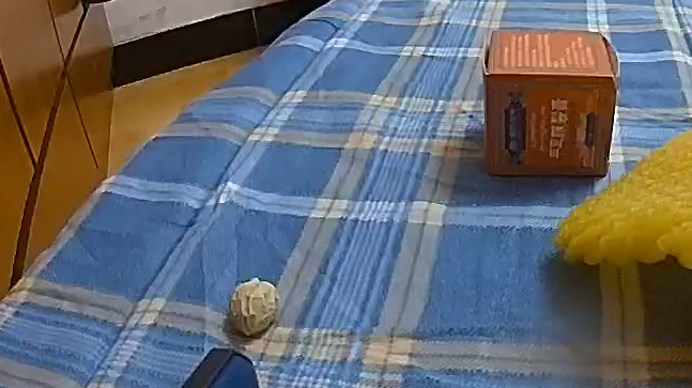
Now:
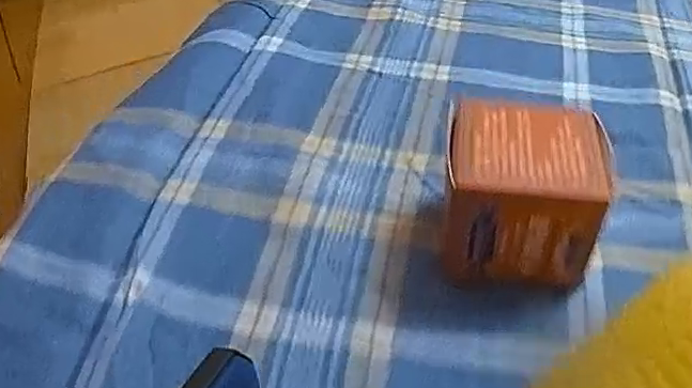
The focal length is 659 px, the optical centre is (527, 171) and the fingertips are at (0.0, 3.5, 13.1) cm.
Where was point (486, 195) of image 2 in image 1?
[512, 79]
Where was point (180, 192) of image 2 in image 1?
[265, 135]
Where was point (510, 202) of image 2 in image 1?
[533, 85]
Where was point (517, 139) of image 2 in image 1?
[537, 48]
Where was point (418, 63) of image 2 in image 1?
[464, 48]
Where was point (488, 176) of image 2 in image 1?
[513, 67]
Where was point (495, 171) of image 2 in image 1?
[522, 67]
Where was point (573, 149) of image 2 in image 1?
[584, 51]
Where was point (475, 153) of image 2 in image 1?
[506, 59]
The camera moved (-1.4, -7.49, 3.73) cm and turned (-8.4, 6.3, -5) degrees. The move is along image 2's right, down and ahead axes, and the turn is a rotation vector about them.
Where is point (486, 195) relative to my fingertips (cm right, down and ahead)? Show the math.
In image 1: (512, 79)
Lens distortion: small
Without the rotation = (512, 79) rotated by (8.4, -6.3, 5) degrees = (450, -28)
Shift in y = -28 - 195 = -223 px
Pixels from centre = -28 - 171 = -199 px
Depth = (focal length * move down - pixels from centre * move ahead) / shift = (659 * (-7.49) - (-199) * 3.73) / (-223) = (-4935.91 - (-742.27)) / (-223) = -4193.64 / (-223) = 18.8 cm
Right of the camera = (x - centre x) * depth / focal length = (486 - 527) * 18.8 / 659 = -1.2 cm
Down from the camera = (y - centre y) * depth / focal length = (195 - 171) * 18.8 / 659 = 0.7 cm
Offset = (right, down, depth) - fingertips = (-1.2, 0.7, 18.8) - (0.0, 3.5, 13.1) = (-1.2, -2.8, 5.7) cm
Would closing now pinch that exact spot? no
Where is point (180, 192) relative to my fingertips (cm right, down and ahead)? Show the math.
In image 1: (265, 135)
Lens distortion: large, but it has little effect on this depth
Without the rotation = (265, 135) rotated by (8.4, -6.3, 5) degrees = (179, 4)
Shift in y = 4 - 192 = -188 px
Pixels from centre = 4 - 171 = -167 px
Depth = (focal length * move down - pixels from centre * move ahead) / shift = (659 * (-7.49) - (-167) * 3.73) / (-188) = (-4935.91 - (-622.91)) / (-188) = -4313 / (-188) = 22.9 cm
Right of the camera ~ -13.3 cm
Down from the camera ~ 0.8 cm
Offset = (right, down, depth) - fingertips = (-13.3, 0.8, 22.9) - (0.0, 3.5, 13.1) = (-13.3, -2.7, 9.8) cm
Would closing now pinch that exact spot? no
